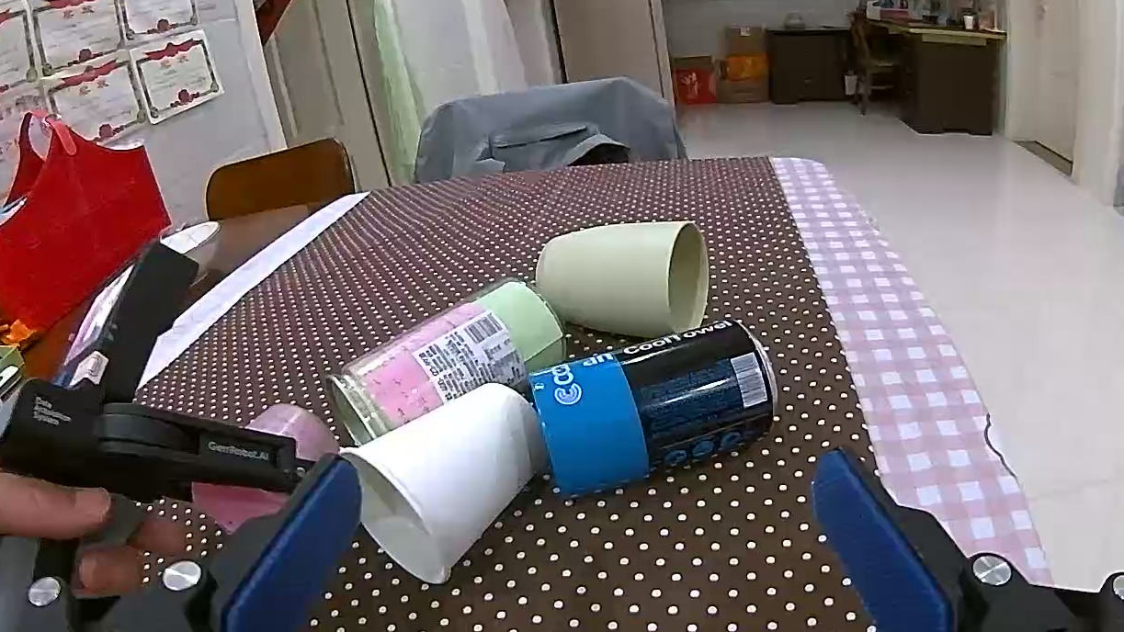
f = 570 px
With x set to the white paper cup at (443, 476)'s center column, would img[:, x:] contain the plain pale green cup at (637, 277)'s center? yes
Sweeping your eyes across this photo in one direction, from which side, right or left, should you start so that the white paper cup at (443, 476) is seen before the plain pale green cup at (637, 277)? left
